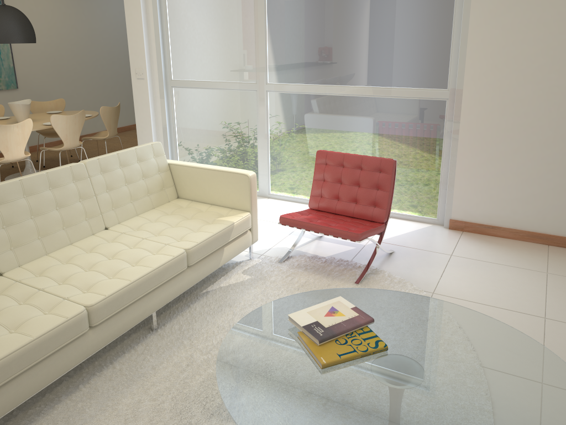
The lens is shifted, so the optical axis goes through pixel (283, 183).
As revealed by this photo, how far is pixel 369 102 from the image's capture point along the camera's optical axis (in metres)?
4.70

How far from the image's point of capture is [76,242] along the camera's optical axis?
3236 mm

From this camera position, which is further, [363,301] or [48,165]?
[48,165]

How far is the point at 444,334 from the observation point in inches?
89.3

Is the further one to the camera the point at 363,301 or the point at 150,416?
the point at 363,301

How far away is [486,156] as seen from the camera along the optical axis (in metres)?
4.26

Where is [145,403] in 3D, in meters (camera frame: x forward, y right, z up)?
(2.42, -0.68, -1.08)

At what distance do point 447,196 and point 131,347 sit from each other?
3033 millimetres

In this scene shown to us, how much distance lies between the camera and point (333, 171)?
4064 millimetres

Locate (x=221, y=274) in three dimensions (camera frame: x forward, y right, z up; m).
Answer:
(3.74, -0.47, -0.69)

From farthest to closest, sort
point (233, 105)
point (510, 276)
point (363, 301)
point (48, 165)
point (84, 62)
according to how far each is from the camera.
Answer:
1. point (84, 62)
2. point (48, 165)
3. point (233, 105)
4. point (510, 276)
5. point (363, 301)

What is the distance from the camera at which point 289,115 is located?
515 centimetres

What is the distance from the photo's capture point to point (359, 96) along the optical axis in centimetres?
473

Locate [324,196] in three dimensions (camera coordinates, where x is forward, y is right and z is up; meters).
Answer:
(4.11, 0.35, -0.11)

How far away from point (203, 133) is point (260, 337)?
3.82 m

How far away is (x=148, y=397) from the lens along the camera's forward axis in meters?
2.46

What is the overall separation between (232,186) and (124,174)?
32.0 inches

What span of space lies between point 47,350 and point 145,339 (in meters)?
0.73

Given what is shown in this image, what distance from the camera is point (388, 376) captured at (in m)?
2.00

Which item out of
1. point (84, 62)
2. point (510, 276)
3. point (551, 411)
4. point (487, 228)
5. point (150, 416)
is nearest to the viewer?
point (551, 411)

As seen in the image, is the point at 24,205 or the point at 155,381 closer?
the point at 155,381

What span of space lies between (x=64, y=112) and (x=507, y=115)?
598 cm

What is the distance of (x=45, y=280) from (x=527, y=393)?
245cm
